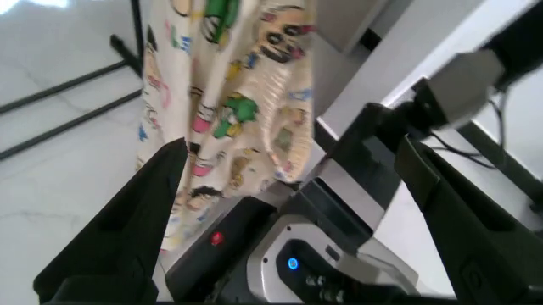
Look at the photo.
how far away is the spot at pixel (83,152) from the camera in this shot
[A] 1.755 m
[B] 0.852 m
B
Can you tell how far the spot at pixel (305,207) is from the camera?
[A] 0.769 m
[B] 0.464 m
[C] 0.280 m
B
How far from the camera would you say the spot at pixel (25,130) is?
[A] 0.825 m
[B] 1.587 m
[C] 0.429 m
A
